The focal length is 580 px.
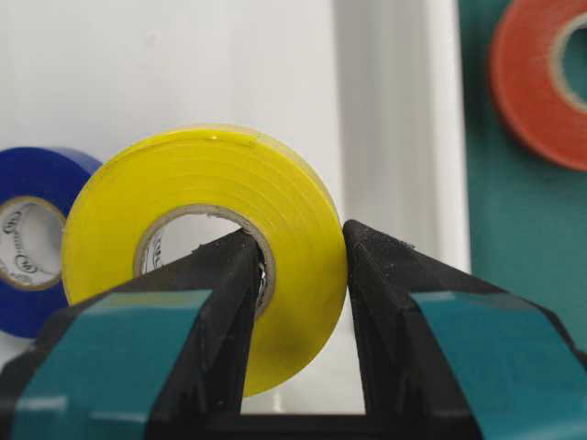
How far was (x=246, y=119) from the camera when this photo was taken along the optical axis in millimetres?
233

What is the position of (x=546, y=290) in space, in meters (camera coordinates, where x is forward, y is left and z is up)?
(0.220, -0.095, -0.030)

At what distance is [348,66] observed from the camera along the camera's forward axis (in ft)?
0.744

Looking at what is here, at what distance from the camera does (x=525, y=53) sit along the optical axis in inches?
7.89

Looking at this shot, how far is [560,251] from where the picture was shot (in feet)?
0.718

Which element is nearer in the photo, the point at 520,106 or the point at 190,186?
the point at 190,186

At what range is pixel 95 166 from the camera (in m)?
0.235

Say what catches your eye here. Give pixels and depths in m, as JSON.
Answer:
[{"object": "yellow tape", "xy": [211, 182], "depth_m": 0.138}]

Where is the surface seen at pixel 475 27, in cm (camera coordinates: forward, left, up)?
(22.0, -6.9, 6.7)

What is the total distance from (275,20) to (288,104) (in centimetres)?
3.3

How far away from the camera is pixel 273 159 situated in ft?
0.450

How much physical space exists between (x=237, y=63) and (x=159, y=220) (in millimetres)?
110

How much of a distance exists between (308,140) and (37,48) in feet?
0.391

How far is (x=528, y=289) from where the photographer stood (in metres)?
0.221

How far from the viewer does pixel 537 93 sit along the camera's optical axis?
0.657 feet

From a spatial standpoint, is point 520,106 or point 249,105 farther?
point 249,105

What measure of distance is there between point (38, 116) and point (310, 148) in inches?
4.50

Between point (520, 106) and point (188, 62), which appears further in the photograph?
point (188, 62)
